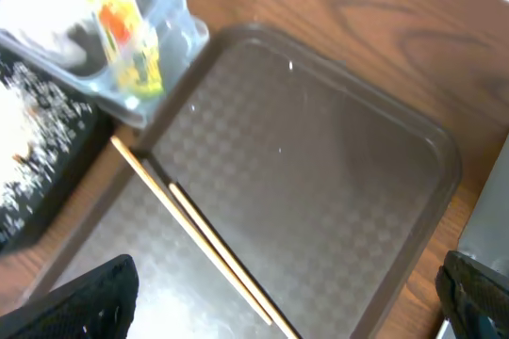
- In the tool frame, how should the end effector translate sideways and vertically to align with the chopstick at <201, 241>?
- Left by 8.4cm, then down by 12.5cm
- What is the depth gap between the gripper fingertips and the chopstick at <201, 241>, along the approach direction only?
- Approximately 17.8cm
